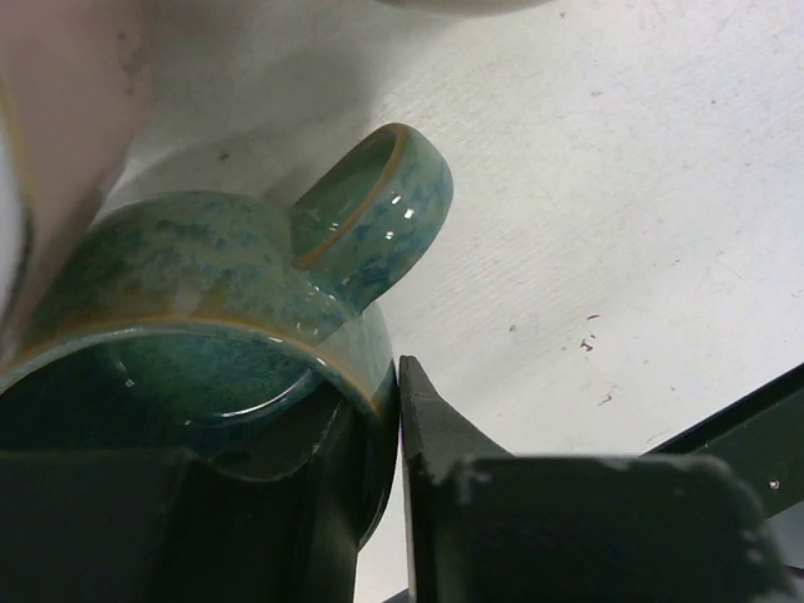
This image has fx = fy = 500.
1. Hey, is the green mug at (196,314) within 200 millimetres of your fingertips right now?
yep
